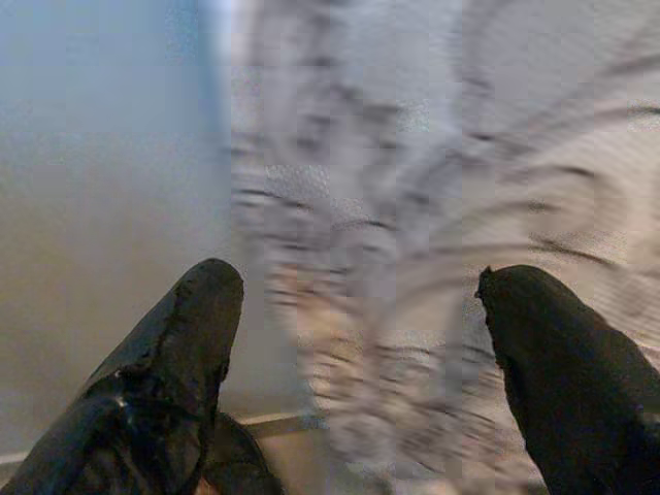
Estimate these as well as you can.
Q: How far away does the point at (564, 32) sit from the point where this was shot?
A: About 76 millimeters from the camera.
Q: How far does the camera sit from the point at (629, 380)?
A: I'd estimate 61 millimeters.
Q: Estimate the distance from the camera to the point at (458, 304).
A: Close to 117 millimeters.
Q: How far is the point at (321, 393) from me, looking through this camera?
A: It's 156 millimeters away.
Q: Tell me if the point at (609, 72) is nearer to the camera than 200 millimeters. Yes or no?
A: Yes
